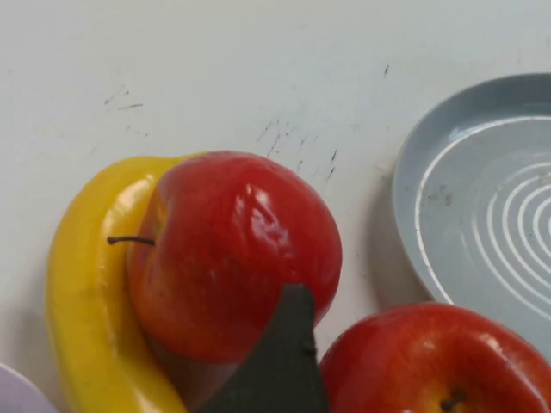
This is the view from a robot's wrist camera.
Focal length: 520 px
Measured from the camera, the closer of the spot at (34, 35) and the spot at (303, 222) is the spot at (303, 222).
Straight-line distance, the spot at (448, 95) to the spot at (34, 35): 267 mm.
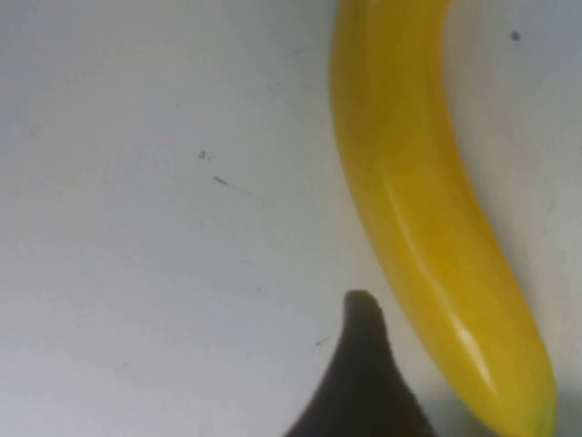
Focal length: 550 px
Straight-line distance, the spot at (468, 100) to the banana at (409, 182): 58 mm.
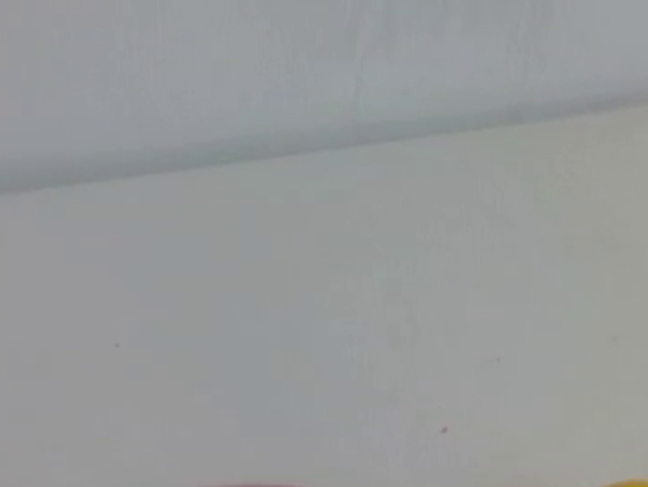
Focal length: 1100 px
Straight-line distance, the spot at (612, 95) to the pale wall at (324, 2): 240 mm.
